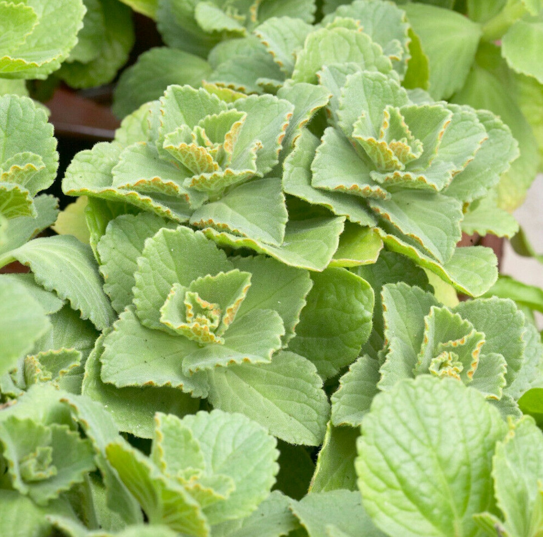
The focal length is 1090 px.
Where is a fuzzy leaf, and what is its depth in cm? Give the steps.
Pixel: (296, 242)
Endpoints: (206, 236), (338, 241)
Size in the image = sqrt((338 - 206)^2 + (241 - 236)^2) = 132 px
Actual size ≈ 4.9 cm
Distance = focal length * actual size / size in the image = 1090 * 4.9 / 132 = 40.5 cm
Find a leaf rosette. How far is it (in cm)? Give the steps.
Pixel: (202, 332)
Endpoints: (97, 250), (328, 412)
Size in the image = sqrt((328 - 97)^2 + (412 - 250)^2) = 282 px
Actual size ≈ 10.2 cm
Distance = focal length * actual size / size in the image = 1090 * 10.2 / 282 = 39.4 cm
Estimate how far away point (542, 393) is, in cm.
42.0
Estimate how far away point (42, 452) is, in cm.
33.5
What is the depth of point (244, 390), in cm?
40.0
